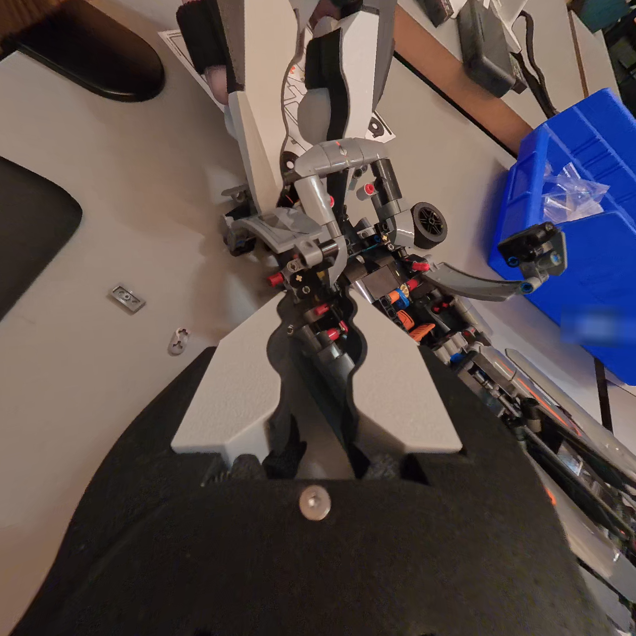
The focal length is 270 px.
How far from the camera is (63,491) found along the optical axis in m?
0.118

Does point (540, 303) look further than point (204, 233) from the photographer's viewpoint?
Yes

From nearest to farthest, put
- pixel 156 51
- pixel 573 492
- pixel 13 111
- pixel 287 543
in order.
pixel 287 543 → pixel 573 492 → pixel 13 111 → pixel 156 51

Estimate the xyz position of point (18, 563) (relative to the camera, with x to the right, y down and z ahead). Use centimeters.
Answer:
(-12.1, 9.9, 10.7)

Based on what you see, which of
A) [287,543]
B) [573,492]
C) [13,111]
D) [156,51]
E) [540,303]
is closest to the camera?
[287,543]

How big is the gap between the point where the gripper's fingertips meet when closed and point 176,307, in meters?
0.084

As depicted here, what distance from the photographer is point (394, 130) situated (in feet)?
0.941

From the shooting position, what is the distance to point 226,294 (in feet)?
0.557

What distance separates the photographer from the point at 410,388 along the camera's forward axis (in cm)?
7.8

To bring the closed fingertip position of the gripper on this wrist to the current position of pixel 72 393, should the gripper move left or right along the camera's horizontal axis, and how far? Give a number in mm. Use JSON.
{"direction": "left", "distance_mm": 118}

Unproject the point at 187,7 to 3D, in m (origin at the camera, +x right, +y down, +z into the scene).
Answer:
(-0.056, -0.134, 0.115)

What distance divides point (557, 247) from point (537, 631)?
154 millimetres

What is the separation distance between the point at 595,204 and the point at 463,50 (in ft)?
0.836

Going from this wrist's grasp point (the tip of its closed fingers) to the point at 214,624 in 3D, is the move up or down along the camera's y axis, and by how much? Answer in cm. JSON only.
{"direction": "down", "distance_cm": 5.7}

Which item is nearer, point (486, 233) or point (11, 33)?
point (11, 33)

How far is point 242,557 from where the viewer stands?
0.140 feet

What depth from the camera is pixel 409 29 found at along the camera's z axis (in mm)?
305

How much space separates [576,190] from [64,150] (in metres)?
0.508

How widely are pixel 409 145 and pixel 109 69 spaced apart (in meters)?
0.264

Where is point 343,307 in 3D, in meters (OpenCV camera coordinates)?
(0.013, -0.005, 0.141)

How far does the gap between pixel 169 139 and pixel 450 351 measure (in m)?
0.227

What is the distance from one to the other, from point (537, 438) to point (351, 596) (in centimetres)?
12.8

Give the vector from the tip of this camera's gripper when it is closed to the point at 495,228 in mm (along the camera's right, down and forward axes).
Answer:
(209, -91, 163)

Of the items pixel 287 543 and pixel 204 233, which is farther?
pixel 204 233

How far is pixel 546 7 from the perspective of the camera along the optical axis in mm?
570

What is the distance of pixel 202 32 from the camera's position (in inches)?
4.64

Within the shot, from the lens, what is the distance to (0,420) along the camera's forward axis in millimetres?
116
